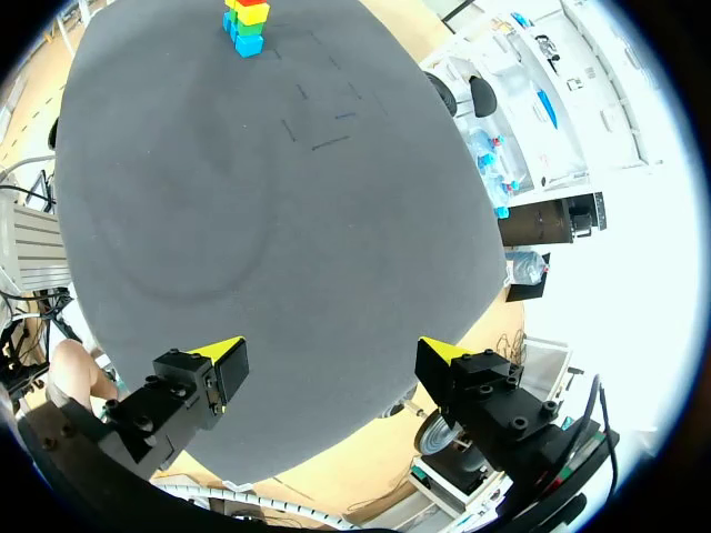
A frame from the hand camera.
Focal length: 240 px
Looking through the camera, point <353, 283> is about 28.6 centimetres away.
The distance between the lens and point <343, 293> is 28.1 centimetres.
Along the camera's viewing axis, point <526, 144> is 100.9 centimetres out.
The distance of point <366, 337> from point <406, 158> is about 26.2 centimetres.
The vector from point <364, 218> to point <520, 120> has a length of 136.1 centimetres.
Between point <366, 337> and point <520, 120>, the more distant from the lens is point <520, 120>.
The estimated depth of point <406, 158> from the camera is 32.0 centimetres.
The depth of point <364, 218> is 29.2 centimetres.
